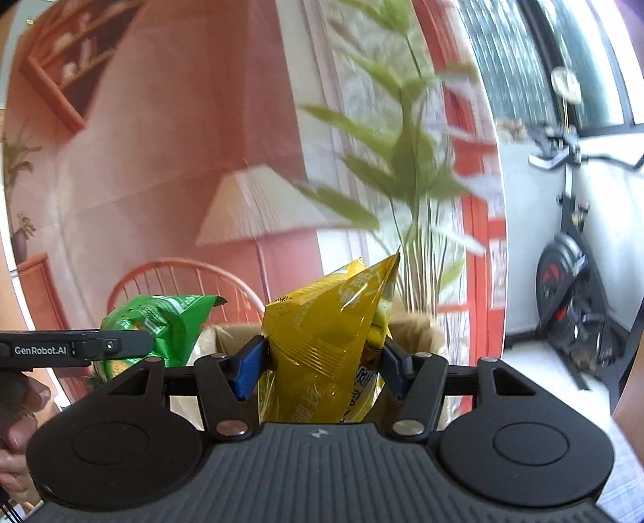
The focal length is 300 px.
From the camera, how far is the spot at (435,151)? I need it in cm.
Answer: 49.1 cm
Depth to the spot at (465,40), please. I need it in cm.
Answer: 43.3 cm
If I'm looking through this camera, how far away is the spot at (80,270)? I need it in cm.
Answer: 52.9 cm
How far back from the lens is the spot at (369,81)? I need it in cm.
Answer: 46.1 cm
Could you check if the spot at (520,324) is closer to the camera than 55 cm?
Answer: Nope
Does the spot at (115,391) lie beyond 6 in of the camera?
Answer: Nope
